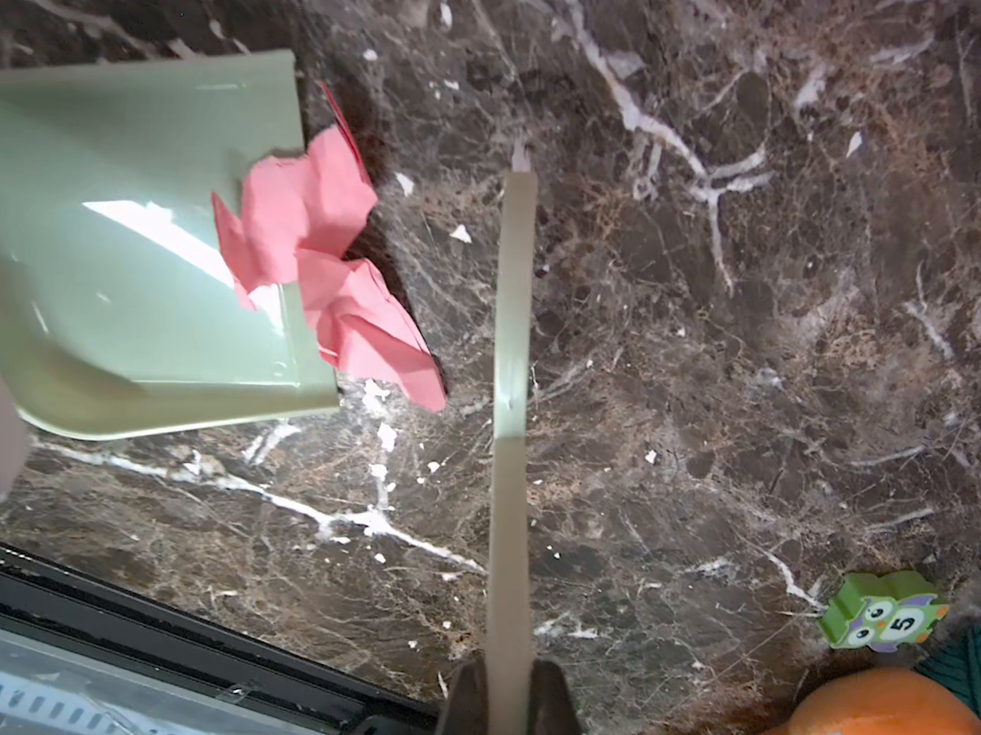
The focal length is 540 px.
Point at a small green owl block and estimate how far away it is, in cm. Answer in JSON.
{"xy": [886, 610], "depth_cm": 34.2}
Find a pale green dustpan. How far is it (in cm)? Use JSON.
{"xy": [48, 176], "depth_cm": 18.5}
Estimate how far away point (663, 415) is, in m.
0.274
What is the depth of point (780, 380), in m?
0.271
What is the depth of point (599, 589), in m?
0.331
